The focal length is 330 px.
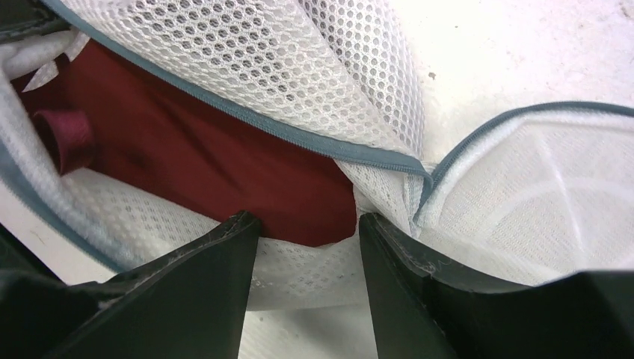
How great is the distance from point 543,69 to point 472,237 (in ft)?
0.305

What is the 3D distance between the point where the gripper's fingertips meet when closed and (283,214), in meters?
0.011

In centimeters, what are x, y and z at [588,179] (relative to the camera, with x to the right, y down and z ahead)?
(13.2, 0.0, 15.4)

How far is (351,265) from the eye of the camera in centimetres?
15.4

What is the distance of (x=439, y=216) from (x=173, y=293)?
5.37 inches

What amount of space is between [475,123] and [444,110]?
0.055 feet

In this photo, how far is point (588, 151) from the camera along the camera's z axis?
0.512 ft

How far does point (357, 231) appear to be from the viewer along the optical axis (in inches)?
6.06

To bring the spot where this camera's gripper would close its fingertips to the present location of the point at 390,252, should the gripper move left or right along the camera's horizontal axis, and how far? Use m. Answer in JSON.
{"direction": "right", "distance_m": 0.026}

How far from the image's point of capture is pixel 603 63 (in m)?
0.159

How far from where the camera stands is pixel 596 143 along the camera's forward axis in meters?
0.156

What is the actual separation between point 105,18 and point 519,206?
191 millimetres

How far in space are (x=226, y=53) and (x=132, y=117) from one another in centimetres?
6.5

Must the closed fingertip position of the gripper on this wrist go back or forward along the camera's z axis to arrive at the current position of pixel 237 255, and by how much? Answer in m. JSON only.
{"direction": "back", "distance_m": 0.033}

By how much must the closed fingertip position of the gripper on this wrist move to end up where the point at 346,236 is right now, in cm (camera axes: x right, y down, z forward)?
(1.8, 0.9, 0.5)

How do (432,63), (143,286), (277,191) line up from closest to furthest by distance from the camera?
(143,286), (277,191), (432,63)

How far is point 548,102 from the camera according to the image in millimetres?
162

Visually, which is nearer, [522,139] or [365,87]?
[365,87]

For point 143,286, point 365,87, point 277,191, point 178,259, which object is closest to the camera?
point 143,286

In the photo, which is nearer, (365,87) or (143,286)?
(143,286)

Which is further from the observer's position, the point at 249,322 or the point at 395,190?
the point at 249,322

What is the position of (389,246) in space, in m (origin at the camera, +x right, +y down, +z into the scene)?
(0.023, 0.021, 0.102)

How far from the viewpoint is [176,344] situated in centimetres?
6.7

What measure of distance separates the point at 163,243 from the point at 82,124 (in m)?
0.062

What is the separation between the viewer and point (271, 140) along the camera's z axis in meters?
0.145

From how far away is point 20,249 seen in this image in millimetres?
213

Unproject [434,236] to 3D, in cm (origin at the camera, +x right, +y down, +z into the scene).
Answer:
(6.1, 2.9, 16.5)
